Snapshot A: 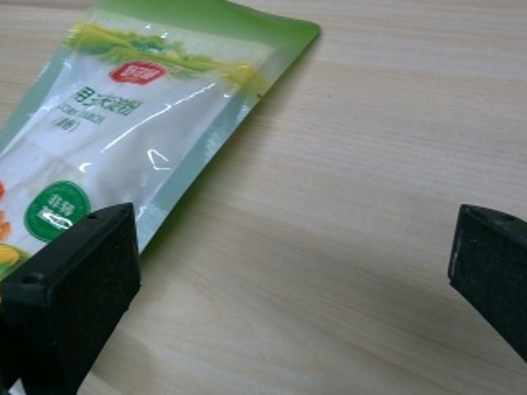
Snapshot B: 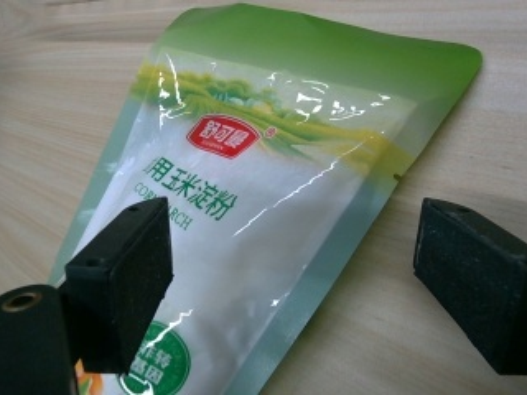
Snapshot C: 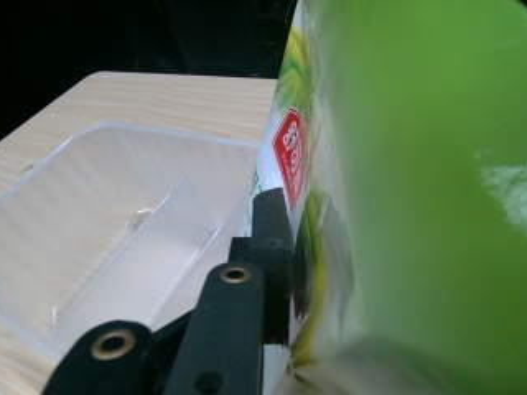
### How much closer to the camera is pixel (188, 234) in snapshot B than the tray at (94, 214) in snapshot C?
16.5 cm.

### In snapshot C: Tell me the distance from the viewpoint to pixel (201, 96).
45.7 cm.

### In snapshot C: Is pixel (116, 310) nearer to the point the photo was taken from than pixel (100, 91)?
Yes.

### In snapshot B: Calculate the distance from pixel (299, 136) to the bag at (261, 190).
2.6 cm.

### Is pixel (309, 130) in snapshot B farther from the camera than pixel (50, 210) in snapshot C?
No.

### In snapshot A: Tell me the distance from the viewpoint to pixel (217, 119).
16.3 cm.

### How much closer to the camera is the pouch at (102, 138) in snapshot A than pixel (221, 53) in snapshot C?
136.8 cm.

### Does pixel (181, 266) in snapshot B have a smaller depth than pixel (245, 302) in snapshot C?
No.

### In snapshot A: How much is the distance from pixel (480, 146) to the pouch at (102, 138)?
15.9 cm.

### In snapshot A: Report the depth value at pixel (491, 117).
14.2 cm.

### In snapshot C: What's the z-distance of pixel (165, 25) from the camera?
139.7 cm.

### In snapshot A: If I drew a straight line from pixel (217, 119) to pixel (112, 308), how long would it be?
10.4 cm.

